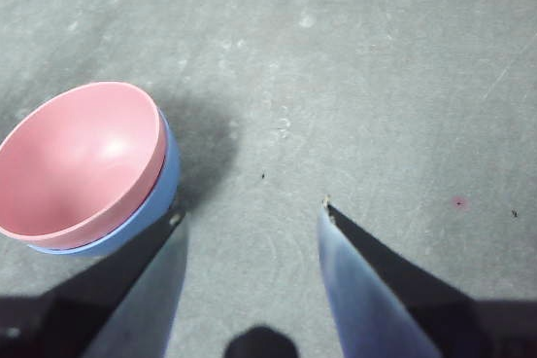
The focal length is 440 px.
> how far left or right do the fingers have to go to be in line with the blue bowl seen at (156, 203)
left by 7.3 cm
> Forward distance along the approach axis, fingertips to the blue bowl?
about 17.0 cm
